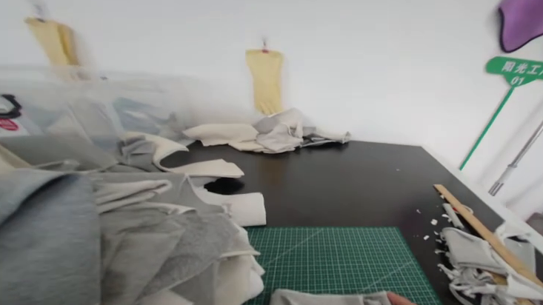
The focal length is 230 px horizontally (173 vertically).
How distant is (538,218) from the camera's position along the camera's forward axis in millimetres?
853

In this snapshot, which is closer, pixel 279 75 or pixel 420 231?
pixel 420 231

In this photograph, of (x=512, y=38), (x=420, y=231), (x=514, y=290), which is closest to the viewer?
(x=514, y=290)

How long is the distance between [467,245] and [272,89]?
97.2 centimetres

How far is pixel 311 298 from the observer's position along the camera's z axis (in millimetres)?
251

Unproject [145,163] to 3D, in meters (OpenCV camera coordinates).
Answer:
(-0.248, 0.039, 0.560)

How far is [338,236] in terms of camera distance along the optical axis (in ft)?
1.290

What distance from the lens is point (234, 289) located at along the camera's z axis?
0.245 metres

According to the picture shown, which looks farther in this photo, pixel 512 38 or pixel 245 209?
pixel 512 38

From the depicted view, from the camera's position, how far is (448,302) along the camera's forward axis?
9.17 inches

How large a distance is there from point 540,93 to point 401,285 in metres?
1.242

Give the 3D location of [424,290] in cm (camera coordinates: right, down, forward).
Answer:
(22.2, 27.2, 25.2)

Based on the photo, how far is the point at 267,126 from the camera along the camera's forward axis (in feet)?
3.353

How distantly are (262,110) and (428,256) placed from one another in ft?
3.295

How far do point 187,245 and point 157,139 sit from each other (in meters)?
0.450

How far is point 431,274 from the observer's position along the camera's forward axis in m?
0.278

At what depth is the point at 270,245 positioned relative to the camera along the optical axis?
0.386 meters

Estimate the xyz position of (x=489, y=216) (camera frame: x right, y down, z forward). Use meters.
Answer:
(0.526, 0.197, 0.414)

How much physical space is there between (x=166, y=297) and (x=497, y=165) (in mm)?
1418

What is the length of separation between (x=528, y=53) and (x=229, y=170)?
116.4 cm

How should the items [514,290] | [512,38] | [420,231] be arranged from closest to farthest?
[514,290]
[420,231]
[512,38]

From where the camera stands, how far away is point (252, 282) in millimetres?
276

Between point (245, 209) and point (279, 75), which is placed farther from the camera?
point (279, 75)
